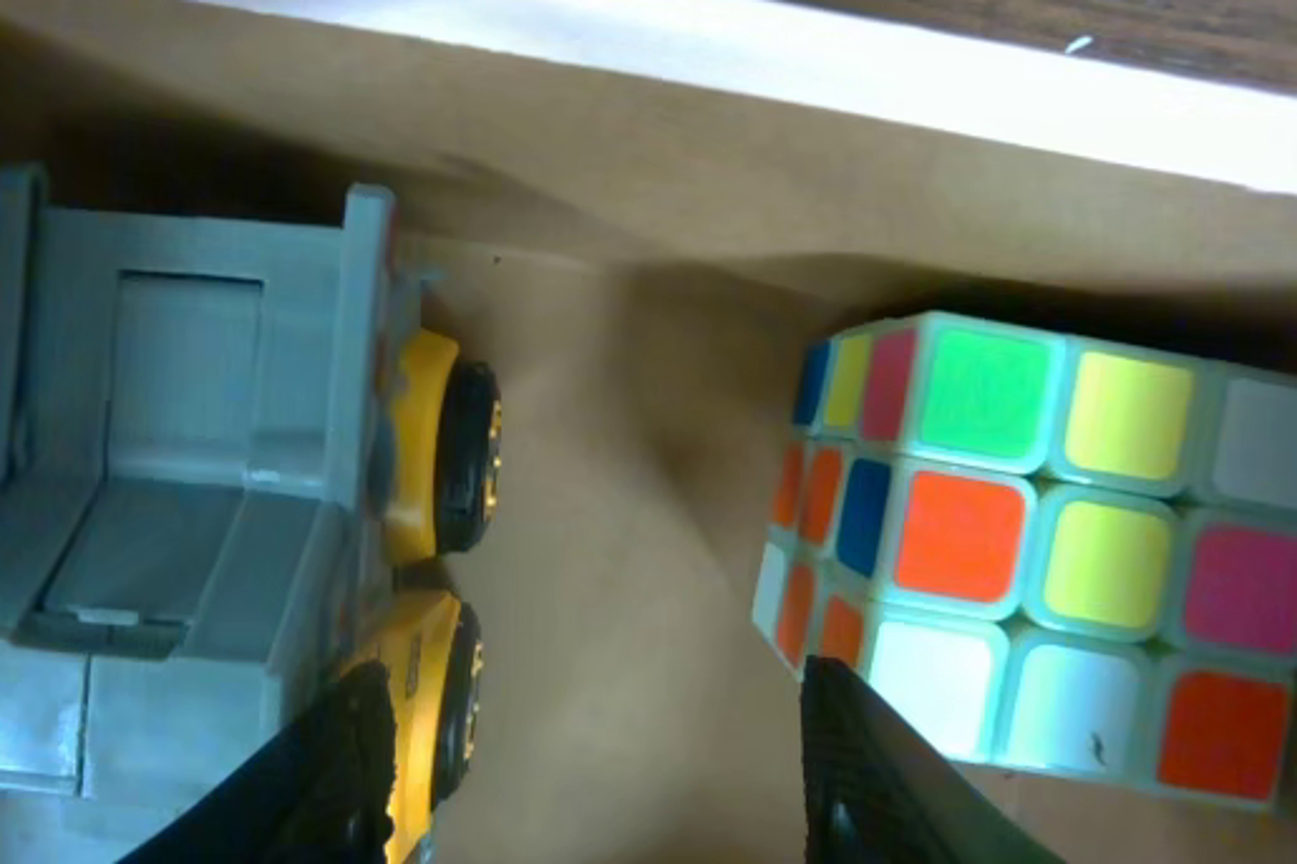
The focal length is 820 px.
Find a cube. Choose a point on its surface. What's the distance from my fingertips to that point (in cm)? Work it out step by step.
Where the fingertips would meet: at (572, 708), depth ≈ 9.5 cm
Cube: at (1104, 532), depth ≈ 10.2 cm
Forward = object depth − fingertip depth = 10.2 − 9.5 = 0.7 cm
Right of the fingertips ≈ 6.7 cm
Down from the fingertips ≈ -1.9 cm
Straight-line distance = √(forward² + right² + down²) = √(0.7² + 6.7² + (-1.9)²) = 7.0 cm
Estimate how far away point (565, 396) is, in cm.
16.1
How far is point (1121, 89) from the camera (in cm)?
6.4
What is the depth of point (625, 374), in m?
0.160
